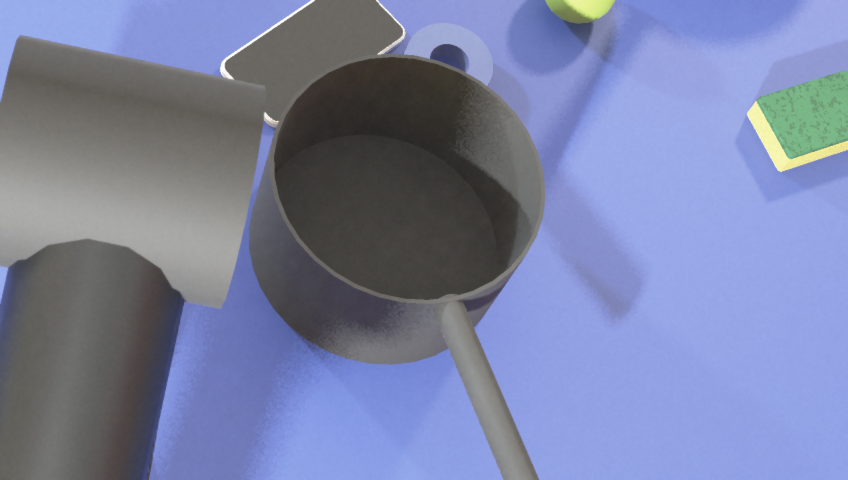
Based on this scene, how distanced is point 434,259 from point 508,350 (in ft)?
0.292

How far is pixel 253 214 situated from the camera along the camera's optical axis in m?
1.525

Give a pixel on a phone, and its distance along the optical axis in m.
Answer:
(311, 47), 1.623 m

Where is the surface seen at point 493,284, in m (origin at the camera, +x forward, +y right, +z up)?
(1.444, 0.048, -0.031)

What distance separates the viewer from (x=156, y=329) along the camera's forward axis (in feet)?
2.837

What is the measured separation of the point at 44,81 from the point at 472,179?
77.7 centimetres

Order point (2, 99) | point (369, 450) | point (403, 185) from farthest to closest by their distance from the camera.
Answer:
1. point (403, 185)
2. point (369, 450)
3. point (2, 99)

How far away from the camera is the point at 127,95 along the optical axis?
851 millimetres

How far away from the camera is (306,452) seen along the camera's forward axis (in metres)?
1.480

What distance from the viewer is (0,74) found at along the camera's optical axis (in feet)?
5.115

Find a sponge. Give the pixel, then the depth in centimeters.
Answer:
(804, 121), 167.7 centimeters

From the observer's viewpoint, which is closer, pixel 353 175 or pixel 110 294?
pixel 110 294

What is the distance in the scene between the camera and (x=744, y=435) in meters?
1.568

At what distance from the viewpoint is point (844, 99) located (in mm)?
1696

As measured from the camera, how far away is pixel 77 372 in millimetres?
846

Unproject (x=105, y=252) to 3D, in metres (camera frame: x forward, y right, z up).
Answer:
(0.850, -0.130, -0.005)

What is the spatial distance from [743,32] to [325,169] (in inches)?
15.54

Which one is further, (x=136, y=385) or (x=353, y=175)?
(x=353, y=175)

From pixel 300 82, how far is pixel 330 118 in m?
0.058
